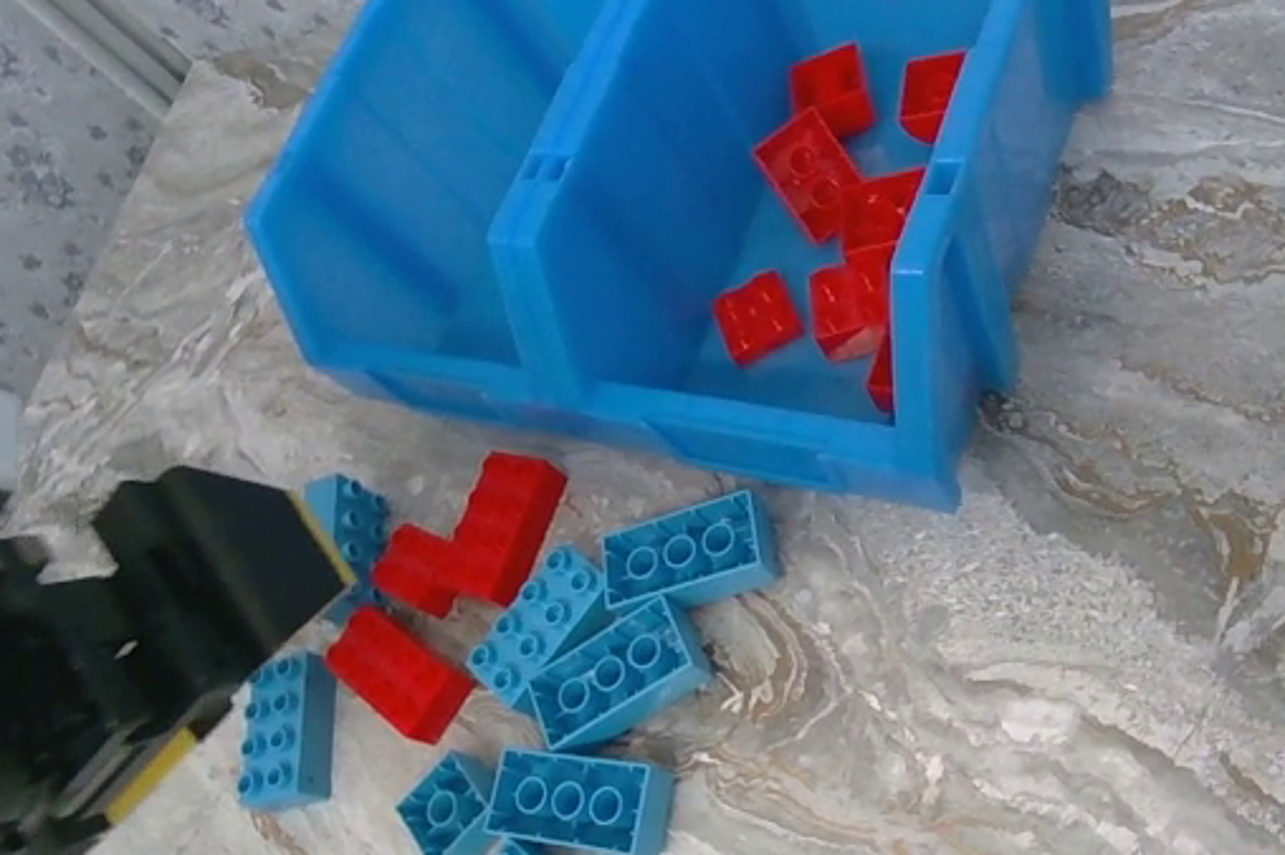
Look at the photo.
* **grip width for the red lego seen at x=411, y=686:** 32 mm
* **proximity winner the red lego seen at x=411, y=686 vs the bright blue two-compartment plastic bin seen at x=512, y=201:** the bright blue two-compartment plastic bin
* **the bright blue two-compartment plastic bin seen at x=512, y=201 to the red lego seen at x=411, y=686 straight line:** 196 mm
